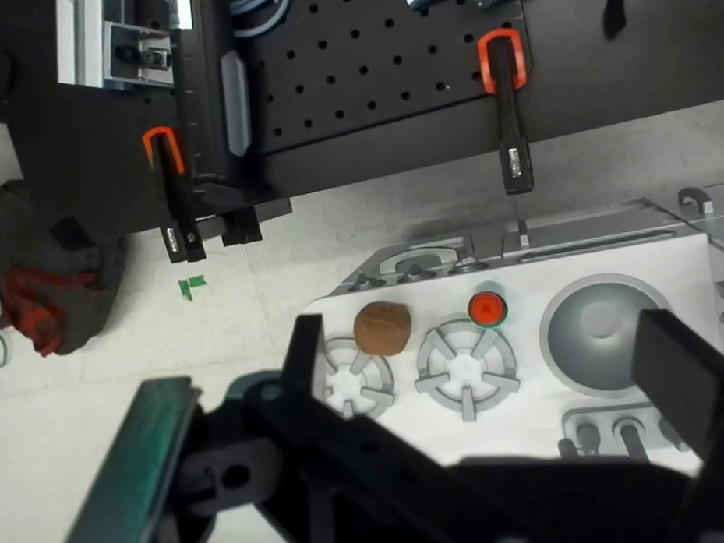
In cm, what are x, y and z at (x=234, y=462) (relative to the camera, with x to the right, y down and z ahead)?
(-2.5, 3.8, 11.3)

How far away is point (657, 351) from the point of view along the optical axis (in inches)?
5.77

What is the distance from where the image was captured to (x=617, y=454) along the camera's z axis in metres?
0.72

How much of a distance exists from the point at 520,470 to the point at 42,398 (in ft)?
6.01

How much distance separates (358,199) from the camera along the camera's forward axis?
4.087ft

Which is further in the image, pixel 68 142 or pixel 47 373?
pixel 47 373

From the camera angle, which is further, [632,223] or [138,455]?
[632,223]

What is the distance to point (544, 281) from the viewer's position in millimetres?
740

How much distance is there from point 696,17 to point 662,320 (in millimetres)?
302

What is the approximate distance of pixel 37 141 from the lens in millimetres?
521

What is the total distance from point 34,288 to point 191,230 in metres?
1.08

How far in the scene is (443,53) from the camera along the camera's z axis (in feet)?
1.32

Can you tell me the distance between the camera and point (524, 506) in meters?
0.08

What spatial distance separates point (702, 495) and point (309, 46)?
0.41 metres

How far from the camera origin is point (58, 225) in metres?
0.54

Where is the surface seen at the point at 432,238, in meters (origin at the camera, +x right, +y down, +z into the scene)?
(0.154, -0.071, 1.230)

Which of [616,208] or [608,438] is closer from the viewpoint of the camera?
[608,438]
